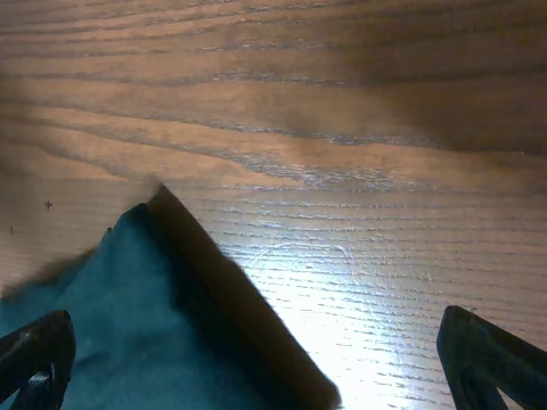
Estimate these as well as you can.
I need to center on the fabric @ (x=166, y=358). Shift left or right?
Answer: left
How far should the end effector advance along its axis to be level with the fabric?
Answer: approx. 2.5 inches
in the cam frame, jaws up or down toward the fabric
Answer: down
